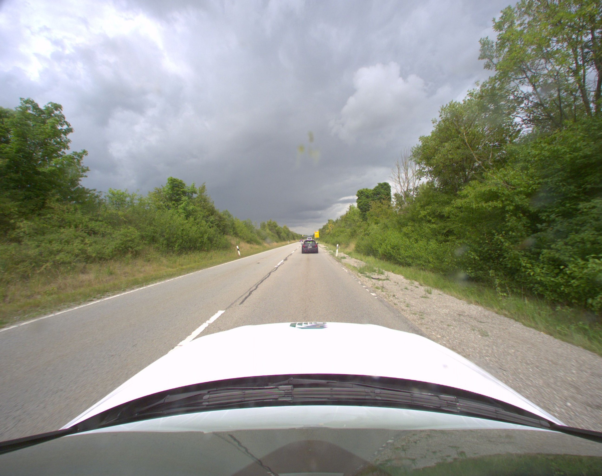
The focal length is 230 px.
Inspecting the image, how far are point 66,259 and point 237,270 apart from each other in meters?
6.74

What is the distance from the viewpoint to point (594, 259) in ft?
13.9

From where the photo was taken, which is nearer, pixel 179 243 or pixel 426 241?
pixel 426 241

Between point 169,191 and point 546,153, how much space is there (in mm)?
24934

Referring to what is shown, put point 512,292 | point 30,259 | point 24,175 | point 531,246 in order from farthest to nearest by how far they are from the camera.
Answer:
point 24,175 > point 30,259 > point 512,292 > point 531,246

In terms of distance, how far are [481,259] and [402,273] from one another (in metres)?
3.12

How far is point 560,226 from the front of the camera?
489 centimetres

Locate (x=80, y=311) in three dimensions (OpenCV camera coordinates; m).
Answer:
(-5.04, 1.65, 5.04)

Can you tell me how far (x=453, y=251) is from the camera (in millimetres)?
7646

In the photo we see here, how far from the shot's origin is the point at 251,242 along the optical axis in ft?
131

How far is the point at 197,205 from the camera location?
992 inches

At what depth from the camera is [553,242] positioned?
4976 mm

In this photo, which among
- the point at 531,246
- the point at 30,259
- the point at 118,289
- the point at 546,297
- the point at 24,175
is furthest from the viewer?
the point at 24,175

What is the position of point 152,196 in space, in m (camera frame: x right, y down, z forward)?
(-13.90, -3.66, 20.55)

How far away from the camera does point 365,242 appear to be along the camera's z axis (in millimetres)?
18849

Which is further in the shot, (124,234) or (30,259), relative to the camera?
(124,234)

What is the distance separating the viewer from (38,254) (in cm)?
855

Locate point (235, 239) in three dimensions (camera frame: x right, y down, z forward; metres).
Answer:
(-10.85, 0.42, 34.85)

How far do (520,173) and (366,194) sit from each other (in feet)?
109

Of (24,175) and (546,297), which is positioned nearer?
(546,297)

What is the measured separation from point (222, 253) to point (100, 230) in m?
12.0

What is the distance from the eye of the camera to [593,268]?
391cm

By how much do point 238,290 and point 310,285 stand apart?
2259 mm
